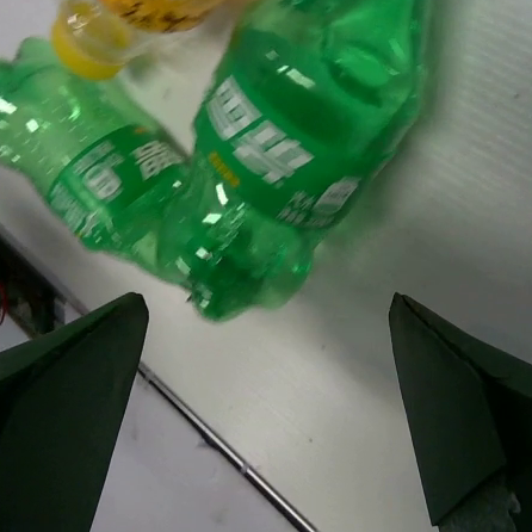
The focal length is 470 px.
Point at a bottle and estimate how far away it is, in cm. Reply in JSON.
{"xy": [309, 106], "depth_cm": 12.4}
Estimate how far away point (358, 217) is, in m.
0.189
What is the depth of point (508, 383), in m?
0.080
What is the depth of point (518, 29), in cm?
13.4
